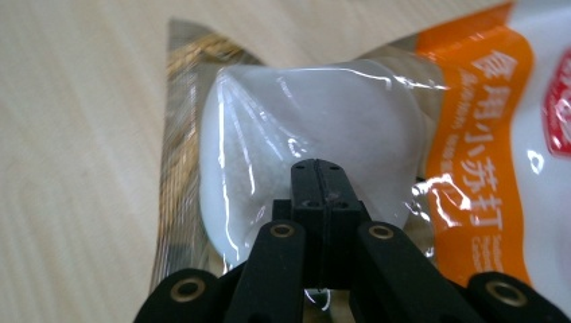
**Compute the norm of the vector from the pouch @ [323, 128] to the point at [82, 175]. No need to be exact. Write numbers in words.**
One hundred thirteen millimetres

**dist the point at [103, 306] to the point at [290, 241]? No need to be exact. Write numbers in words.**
One hundred millimetres

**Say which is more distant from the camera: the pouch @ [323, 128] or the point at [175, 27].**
The point at [175, 27]

